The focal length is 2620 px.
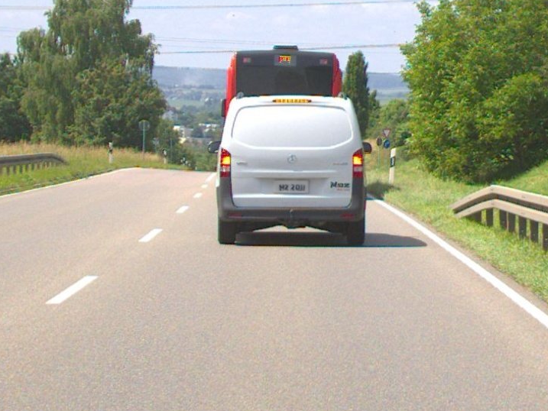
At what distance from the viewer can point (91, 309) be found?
68.4 feet

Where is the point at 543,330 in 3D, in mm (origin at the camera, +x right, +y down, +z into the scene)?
(1962, 902, 19026)

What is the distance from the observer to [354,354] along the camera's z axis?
17.0 m

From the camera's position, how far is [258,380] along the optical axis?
1524 centimetres

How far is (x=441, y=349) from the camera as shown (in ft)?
57.5

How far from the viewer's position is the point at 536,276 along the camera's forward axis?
25.1 m

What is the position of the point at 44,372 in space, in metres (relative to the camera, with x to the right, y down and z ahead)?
(-1.37, 0.99, 15.78)

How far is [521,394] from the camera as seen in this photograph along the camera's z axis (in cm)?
1467

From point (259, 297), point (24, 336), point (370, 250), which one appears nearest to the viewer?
point (24, 336)

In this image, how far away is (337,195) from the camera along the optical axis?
3169 centimetres

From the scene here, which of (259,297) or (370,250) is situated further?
(370,250)

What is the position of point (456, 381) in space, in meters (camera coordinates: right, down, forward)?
(1.07, 1.03, 15.31)

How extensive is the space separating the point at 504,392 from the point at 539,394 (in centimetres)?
24

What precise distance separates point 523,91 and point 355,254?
50.6 m

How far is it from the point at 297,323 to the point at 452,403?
5440mm

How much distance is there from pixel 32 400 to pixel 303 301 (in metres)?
7.84

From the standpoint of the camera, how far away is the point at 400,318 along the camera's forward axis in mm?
20123

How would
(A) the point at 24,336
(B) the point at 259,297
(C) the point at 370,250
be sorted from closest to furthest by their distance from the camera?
(A) the point at 24,336, (B) the point at 259,297, (C) the point at 370,250

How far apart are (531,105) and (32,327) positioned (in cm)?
6148

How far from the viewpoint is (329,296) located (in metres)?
22.5

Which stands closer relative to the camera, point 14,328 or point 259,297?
point 14,328

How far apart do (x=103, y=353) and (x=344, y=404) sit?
11.1 feet
